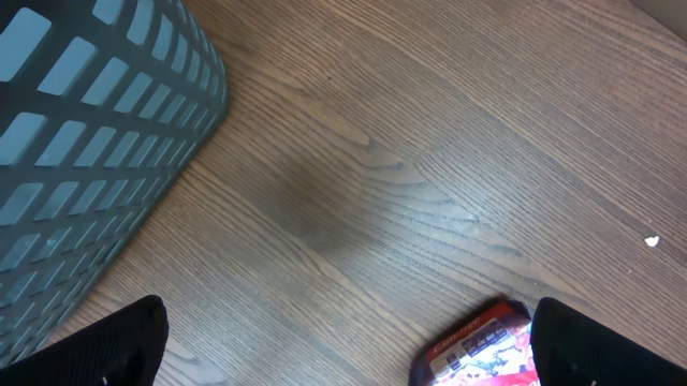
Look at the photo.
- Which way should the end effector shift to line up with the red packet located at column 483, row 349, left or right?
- right
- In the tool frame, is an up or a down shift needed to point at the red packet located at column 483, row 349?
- down
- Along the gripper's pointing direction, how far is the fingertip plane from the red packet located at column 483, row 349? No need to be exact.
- about 13 cm
